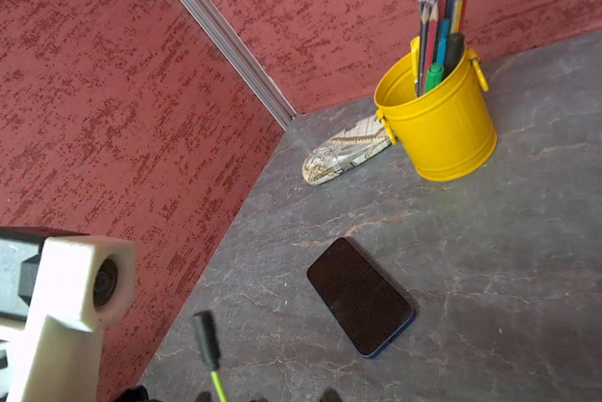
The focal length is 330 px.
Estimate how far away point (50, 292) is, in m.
0.115
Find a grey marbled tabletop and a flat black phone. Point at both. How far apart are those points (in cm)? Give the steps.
Grey marbled tabletop: pixel (564, 344), depth ≈ 24.7 cm
Flat black phone: pixel (360, 295), depth ≈ 37.7 cm
Offset in the image plane ≈ 11.2 cm
Depth offset = 37.7 − 24.7 = 13.0 cm
Distance = √(offset in the image plane² + depth offset²) = √(11.2² + 13.0²) = 17.2 cm
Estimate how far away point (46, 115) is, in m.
0.539
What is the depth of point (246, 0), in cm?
62.0
